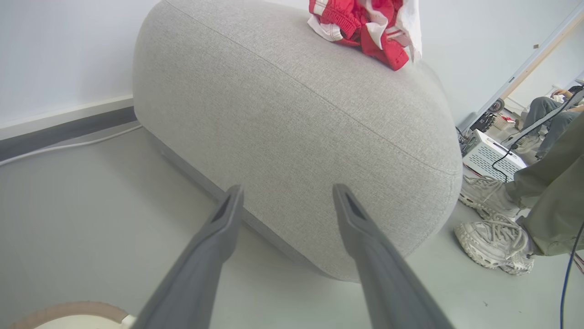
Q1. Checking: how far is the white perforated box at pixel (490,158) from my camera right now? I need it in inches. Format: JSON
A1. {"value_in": 43.8}

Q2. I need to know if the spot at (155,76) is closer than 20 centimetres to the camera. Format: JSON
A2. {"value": false}

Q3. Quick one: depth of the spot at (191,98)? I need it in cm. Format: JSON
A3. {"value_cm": 33.2}

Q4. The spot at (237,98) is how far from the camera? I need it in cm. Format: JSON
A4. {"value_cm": 29.8}

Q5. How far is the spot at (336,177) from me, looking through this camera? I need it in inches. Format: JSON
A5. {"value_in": 10.9}

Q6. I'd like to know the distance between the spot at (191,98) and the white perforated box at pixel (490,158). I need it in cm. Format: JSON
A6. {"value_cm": 140.4}

